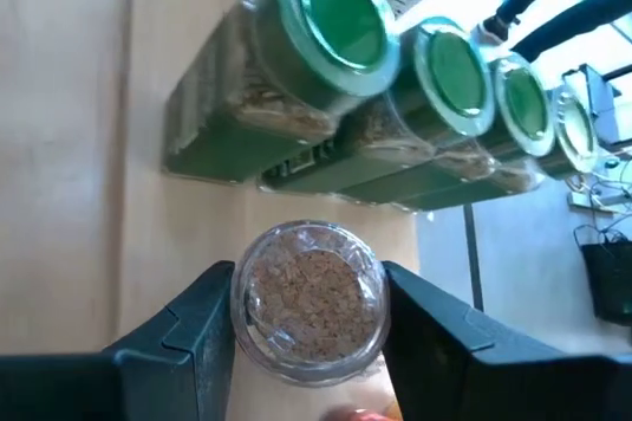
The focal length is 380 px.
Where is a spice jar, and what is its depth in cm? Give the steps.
Pixel: (307, 284)
Edges: (310, 221), (310, 386)
Size in the image = 386 − 221 = 165 px
Real size ≈ 3.6 cm
Depth = focal length × real size ÷ size in the image = 380 × 3.6 ÷ 165 = 8.3 cm
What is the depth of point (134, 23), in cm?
18.5
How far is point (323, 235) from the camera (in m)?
0.090
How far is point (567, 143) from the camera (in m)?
0.164
